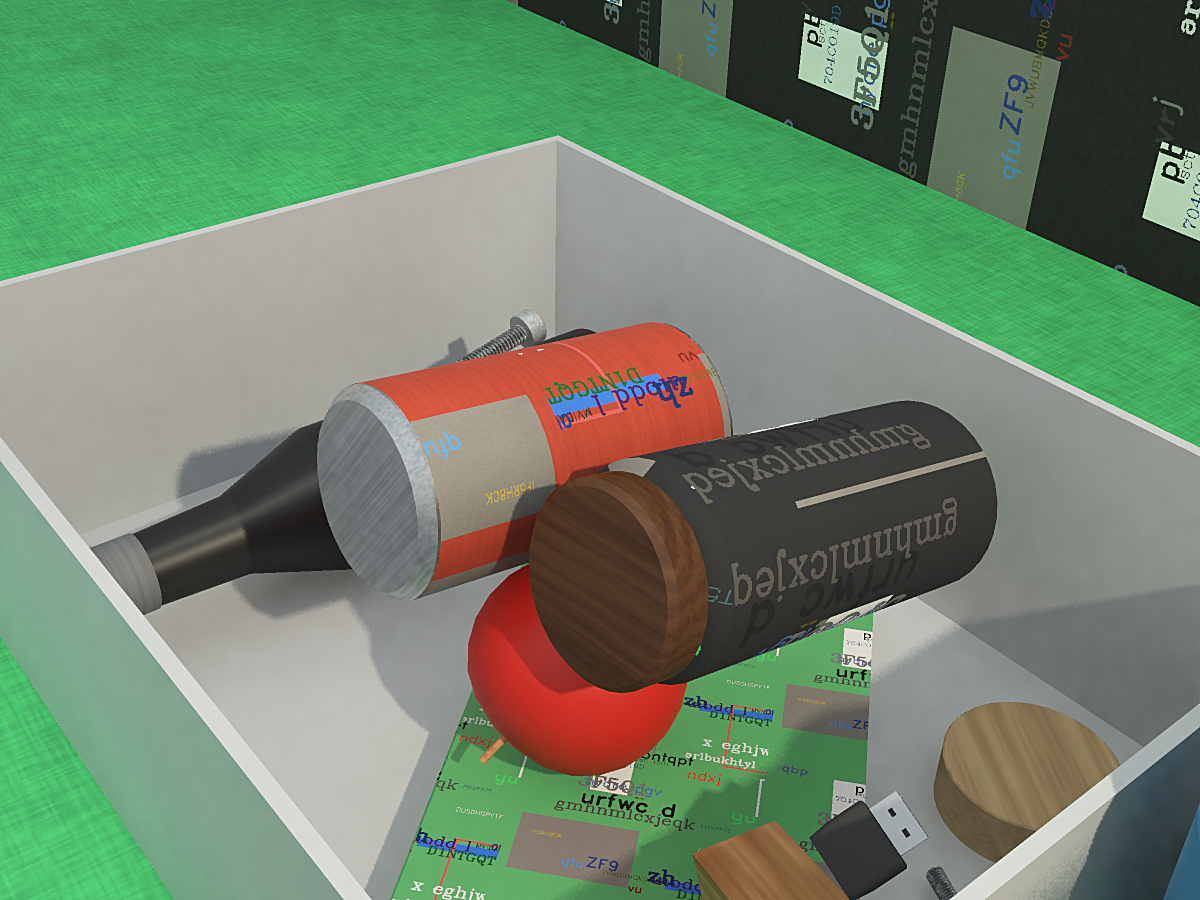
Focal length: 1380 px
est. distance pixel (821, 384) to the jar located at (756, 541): 20.3 cm
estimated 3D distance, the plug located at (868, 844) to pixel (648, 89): 80.4 cm
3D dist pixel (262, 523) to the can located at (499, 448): 15.7 cm
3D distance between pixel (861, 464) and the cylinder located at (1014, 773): 12.4 cm
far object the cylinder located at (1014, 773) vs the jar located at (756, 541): the cylinder
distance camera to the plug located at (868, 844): 35.9 cm
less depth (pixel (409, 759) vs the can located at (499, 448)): the can located at (499, 448)
